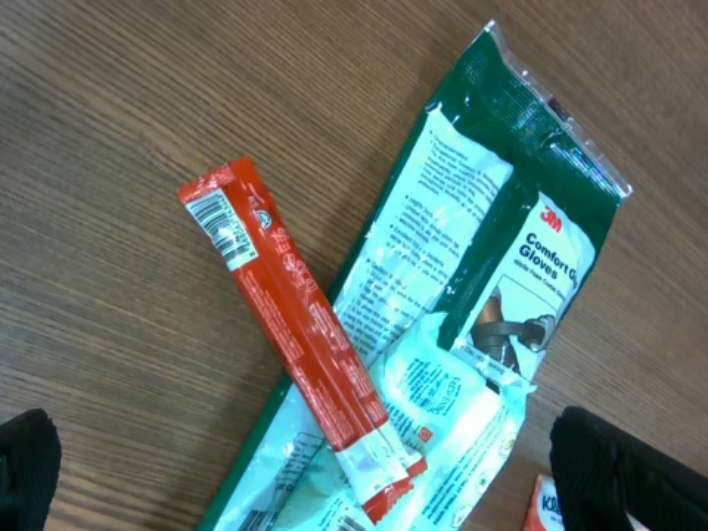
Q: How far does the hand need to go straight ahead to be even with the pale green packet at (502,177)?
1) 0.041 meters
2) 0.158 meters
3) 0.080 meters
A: 2)
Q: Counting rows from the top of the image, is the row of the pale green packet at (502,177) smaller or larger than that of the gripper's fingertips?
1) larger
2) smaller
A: 2)
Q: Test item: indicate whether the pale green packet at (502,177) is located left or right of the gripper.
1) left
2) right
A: 2)
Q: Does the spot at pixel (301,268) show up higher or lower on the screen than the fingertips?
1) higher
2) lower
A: 1)
